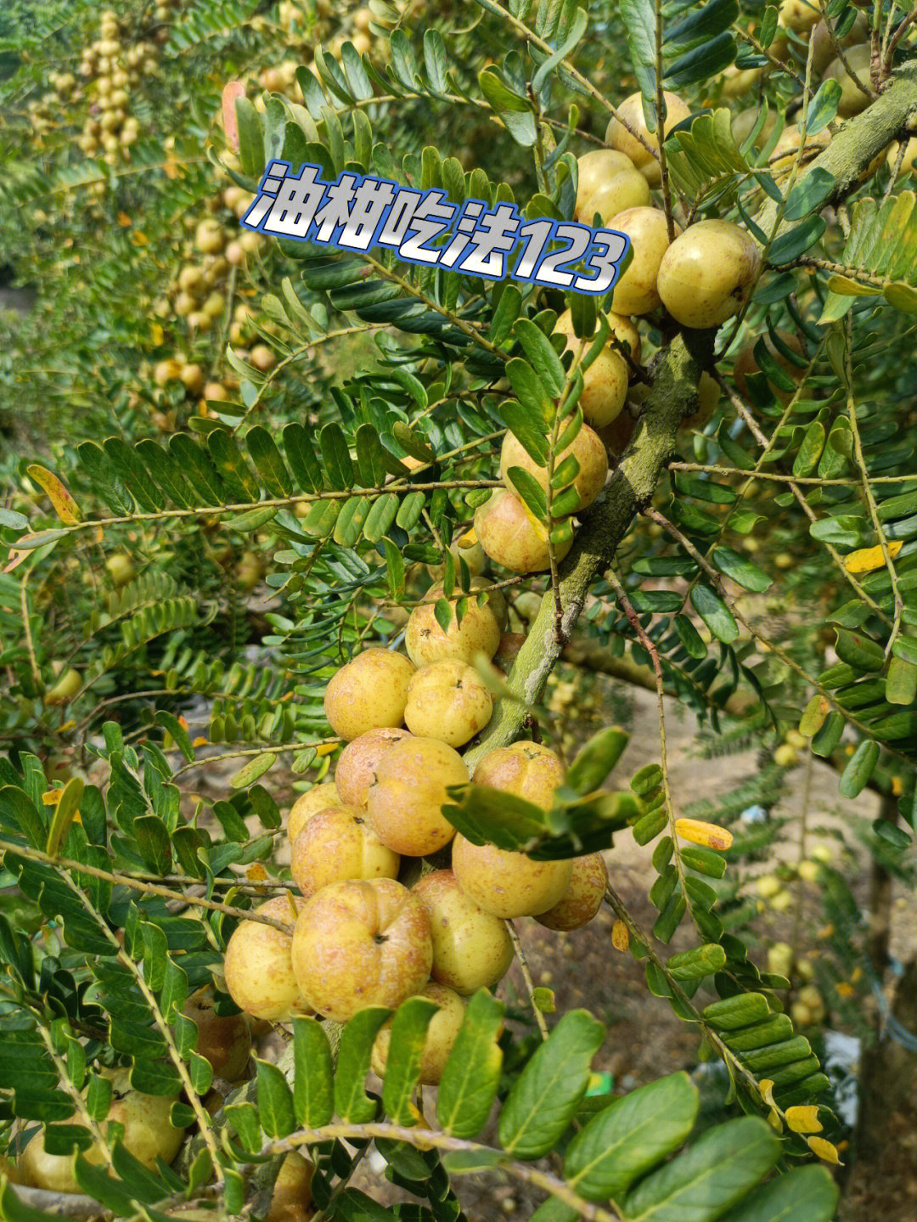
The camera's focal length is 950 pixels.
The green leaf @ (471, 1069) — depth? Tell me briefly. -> 137 millimeters.
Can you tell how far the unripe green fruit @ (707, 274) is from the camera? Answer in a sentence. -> It's about 188 millimeters away.
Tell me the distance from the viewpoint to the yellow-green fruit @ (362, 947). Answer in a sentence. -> Its depth is about 163 millimeters.
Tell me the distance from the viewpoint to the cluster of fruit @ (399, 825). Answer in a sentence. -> The depth is 179 millimeters.
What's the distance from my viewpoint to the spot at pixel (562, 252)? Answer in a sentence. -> It's roughly 197 millimeters from the lens.
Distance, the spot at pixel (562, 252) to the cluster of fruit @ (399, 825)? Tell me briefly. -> About 120 millimeters.
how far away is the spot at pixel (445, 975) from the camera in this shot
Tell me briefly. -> About 180 millimeters from the camera.
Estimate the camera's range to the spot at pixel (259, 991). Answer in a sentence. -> It's 179 millimeters away.
